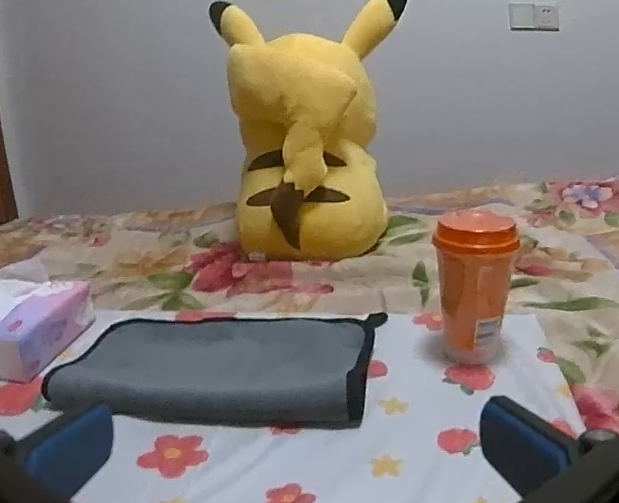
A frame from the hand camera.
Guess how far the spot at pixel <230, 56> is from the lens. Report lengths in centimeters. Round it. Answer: 80 centimeters
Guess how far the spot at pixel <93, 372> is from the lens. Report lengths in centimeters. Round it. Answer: 50 centimeters
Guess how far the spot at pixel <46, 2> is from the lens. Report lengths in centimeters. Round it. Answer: 176 centimeters
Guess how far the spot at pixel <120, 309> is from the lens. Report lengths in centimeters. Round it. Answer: 74 centimeters
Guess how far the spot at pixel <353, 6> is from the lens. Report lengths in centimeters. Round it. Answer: 166 centimeters
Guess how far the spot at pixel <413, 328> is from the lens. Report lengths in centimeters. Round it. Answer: 59 centimeters
